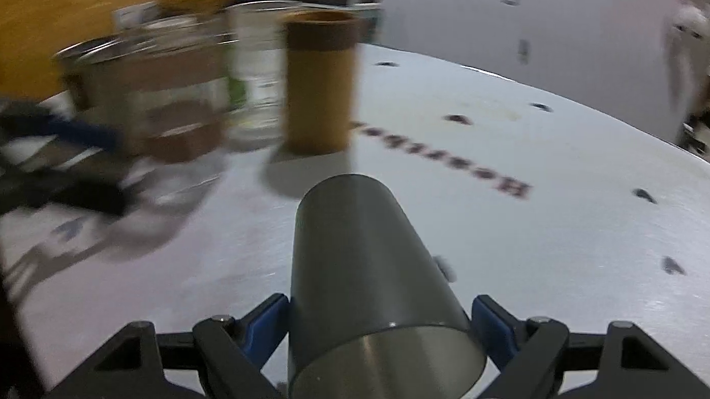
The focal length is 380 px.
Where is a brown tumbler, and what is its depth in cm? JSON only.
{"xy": [320, 39], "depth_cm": 26.5}
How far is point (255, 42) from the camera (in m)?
0.319
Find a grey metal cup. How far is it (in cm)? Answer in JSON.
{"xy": [360, 262], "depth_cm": 11.7}
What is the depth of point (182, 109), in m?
0.229
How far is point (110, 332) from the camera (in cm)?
16.7
